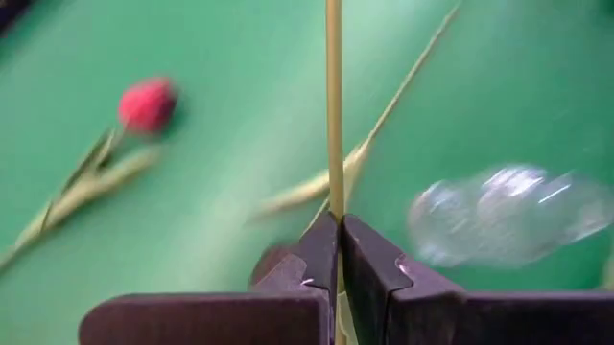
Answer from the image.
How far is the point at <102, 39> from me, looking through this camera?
27.1 cm
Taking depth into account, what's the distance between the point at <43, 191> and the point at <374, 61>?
30.0 cm
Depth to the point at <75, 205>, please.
22.7 cm
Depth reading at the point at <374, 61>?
29.8 cm
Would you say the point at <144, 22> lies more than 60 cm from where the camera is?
no
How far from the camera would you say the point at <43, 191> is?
23.7 cm
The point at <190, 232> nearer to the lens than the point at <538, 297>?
no
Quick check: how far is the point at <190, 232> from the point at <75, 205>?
8.4 cm
